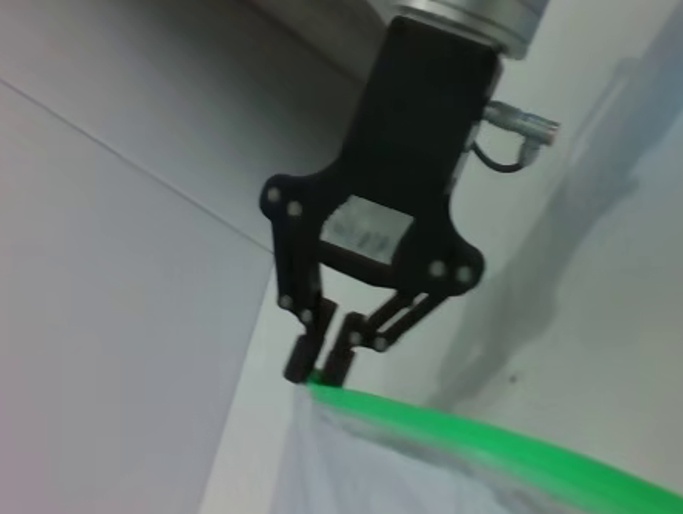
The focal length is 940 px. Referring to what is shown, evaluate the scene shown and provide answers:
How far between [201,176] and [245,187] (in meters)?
0.049

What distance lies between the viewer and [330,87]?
1088 mm

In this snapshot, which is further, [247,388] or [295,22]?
[295,22]

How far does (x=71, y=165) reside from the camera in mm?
745

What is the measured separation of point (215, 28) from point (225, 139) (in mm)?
175

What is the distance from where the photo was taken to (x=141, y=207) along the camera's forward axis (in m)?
0.765

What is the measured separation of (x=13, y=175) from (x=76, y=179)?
0.173ft

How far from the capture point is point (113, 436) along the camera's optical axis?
0.616 meters

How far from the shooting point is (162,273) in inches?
28.92

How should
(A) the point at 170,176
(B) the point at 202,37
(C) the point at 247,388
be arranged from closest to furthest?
(C) the point at 247,388 < (A) the point at 170,176 < (B) the point at 202,37

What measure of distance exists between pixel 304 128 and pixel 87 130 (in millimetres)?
280

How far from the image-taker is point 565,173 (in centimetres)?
42.8

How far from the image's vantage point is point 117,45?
88.0cm

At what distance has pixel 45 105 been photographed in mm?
767

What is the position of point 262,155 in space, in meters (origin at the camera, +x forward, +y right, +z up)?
(0.921, -0.077, 0.100)

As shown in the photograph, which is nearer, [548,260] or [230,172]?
[548,260]

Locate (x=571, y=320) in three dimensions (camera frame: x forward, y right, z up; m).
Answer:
(0.360, 0.087, -0.024)
